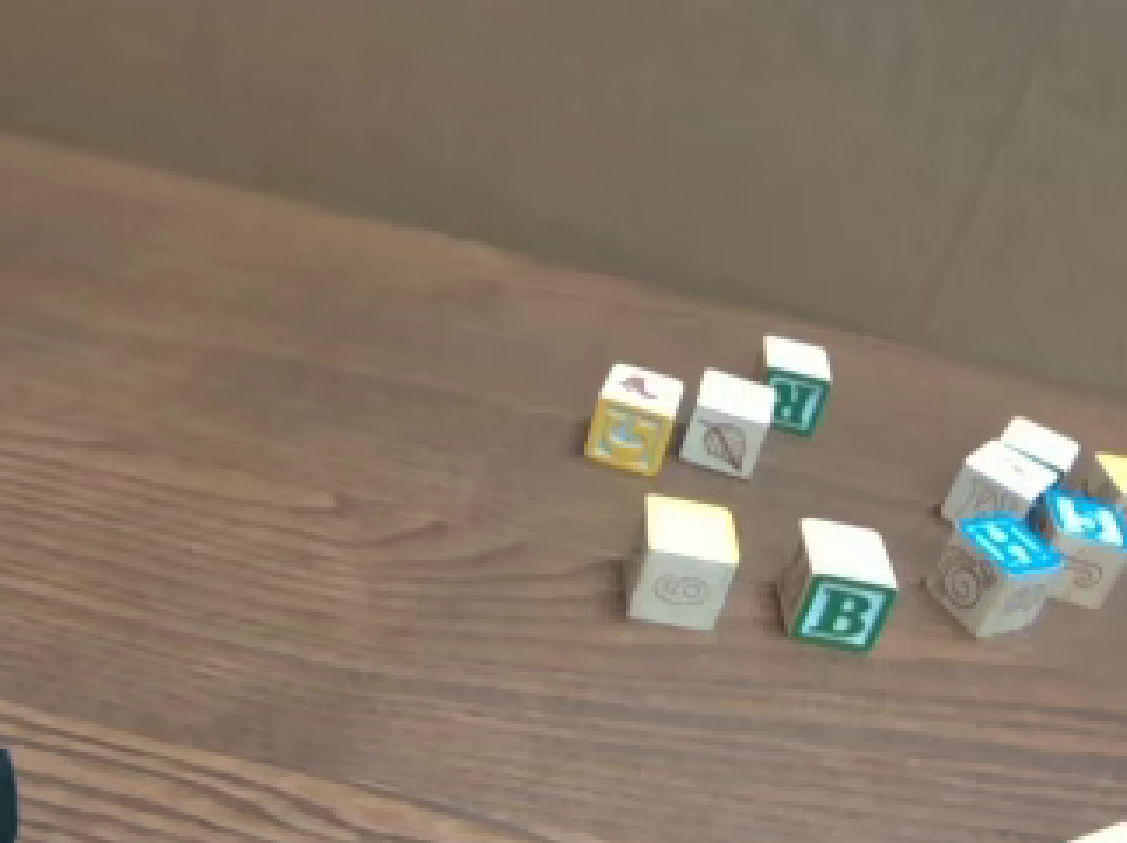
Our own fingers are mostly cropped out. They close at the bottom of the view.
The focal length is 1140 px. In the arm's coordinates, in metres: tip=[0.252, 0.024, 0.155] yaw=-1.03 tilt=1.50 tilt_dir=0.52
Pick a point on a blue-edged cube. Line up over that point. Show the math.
Blue-edged cube: pixel (992, 578)
Spot straight below the gripper: below the image
Error right in the image ≈ 0.201 m
Error up in the image ≈ 0.256 m
Image right, in the arm's axes = (cos(yaw), sin(yaw)) = (cos(-1.03), sin(-1.03)) = (0.515, -0.857)
Image up, in the arm's axes = (-sin(yaw), cos(yaw)) = (0.857, 0.515)
Move = error right × image right + error up × image up = 0.201 × (0.515, -0.857) + 0.256 × (0.857, 0.515) = (0.323, -0.040) m
New position = tip + move = (0.252, 0.024) + (0.323, -0.040) = (0.575, -0.016) m
Length of the move = √(0.323² + (-0.040)²) = 0.325 m
Lined up before moving (within 0.02 m)? 0.325 ≥ 0.02, so no
